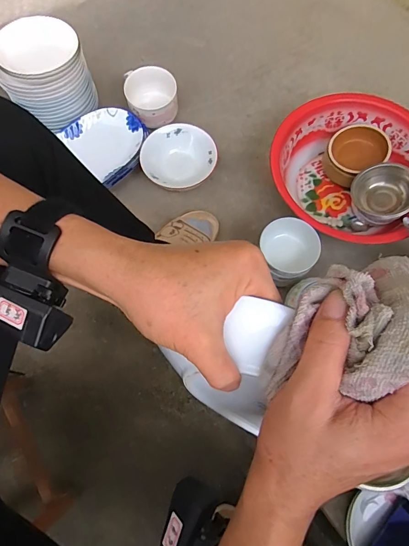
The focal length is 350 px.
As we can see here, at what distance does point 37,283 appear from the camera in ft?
0.79

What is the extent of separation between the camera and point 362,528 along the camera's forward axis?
0.62 meters

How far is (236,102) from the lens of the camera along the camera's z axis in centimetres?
96.2

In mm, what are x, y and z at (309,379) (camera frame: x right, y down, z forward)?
(59, 60, 198)

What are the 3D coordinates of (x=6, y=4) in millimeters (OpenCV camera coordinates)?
(-612, -829, 1083)

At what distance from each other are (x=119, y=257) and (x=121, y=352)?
0.66 m

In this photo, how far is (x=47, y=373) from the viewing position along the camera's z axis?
2.643 feet

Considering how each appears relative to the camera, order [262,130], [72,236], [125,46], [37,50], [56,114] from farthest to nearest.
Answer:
[125,46], [262,130], [56,114], [37,50], [72,236]

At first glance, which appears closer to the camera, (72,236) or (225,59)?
(72,236)

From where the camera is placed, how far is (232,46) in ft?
3.35

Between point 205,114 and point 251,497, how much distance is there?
3.063 ft

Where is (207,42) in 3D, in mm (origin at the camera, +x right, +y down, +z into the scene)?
(10, -668, 1018)

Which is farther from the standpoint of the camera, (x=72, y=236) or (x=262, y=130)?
(x=262, y=130)

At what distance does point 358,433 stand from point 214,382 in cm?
8.7

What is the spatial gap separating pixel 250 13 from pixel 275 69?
0.703ft

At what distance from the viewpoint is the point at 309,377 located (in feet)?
0.65

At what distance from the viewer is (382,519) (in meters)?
0.63

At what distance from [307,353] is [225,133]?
0.84m

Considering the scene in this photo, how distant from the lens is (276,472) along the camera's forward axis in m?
0.20

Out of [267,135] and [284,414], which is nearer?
[284,414]

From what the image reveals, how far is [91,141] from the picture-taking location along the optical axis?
871mm

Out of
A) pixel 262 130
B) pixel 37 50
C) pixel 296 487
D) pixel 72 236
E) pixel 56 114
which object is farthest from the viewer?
pixel 262 130

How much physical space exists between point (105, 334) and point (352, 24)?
111.3 centimetres
